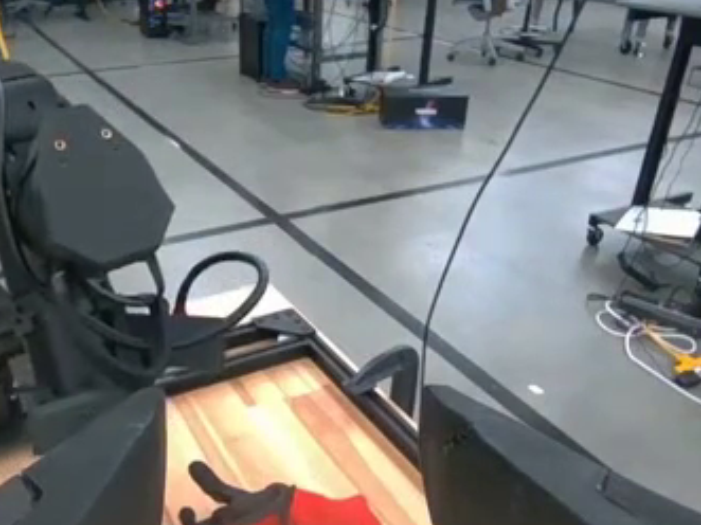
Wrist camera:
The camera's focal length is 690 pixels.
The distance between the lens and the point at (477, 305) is 276 cm.
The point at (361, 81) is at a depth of 531 cm.
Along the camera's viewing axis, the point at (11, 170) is 34 cm out.
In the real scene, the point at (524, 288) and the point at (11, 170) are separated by 271 cm, point to point.
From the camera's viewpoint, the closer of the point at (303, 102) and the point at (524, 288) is the point at (524, 288).
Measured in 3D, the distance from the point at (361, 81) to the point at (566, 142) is 157 cm.
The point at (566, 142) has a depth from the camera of 460 cm.
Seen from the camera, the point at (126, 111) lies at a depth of 500 cm.
